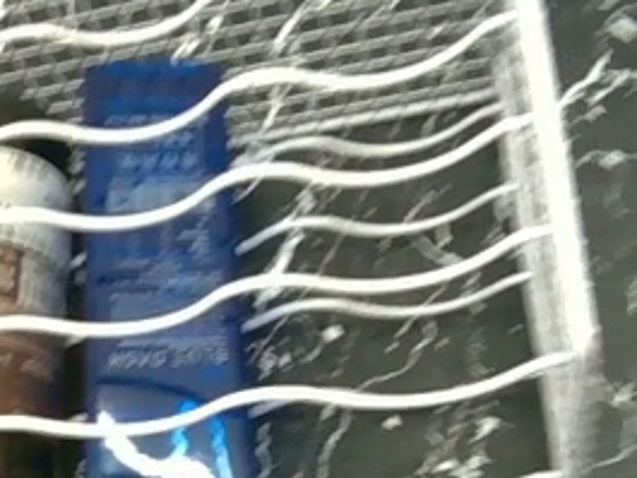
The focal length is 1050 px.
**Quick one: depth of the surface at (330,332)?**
45.1 centimeters

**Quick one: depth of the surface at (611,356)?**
42.6 centimeters

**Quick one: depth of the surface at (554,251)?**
31.2 centimeters

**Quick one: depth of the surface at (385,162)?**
49.2 centimeters

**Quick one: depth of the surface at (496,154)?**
48.4 centimeters

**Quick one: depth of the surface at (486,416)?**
42.1 centimeters

